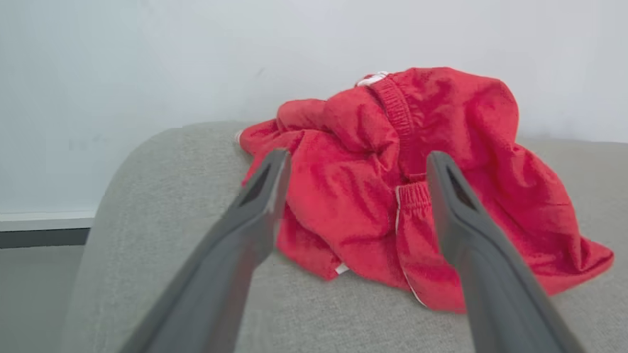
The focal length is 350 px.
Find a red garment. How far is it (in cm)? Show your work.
Position in the image: (359, 138)
Edges: (391, 73), (456, 311)
Apparent size = √((456 - 391)² + (311 - 73)²) = 247 px
True size ≈ 17.3 cm
Distance = focal length · true size / apparent size = 350 · 17.3 / 247 = 24.5 cm
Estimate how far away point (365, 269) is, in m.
0.236
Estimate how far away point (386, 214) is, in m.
0.245
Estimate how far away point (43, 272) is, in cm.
51.5
